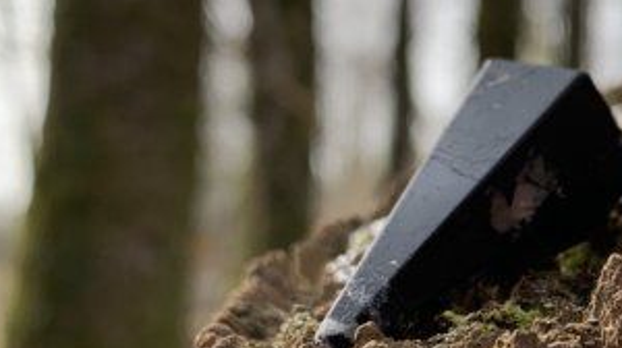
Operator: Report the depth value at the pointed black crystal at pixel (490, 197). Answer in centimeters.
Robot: 21.3 cm.
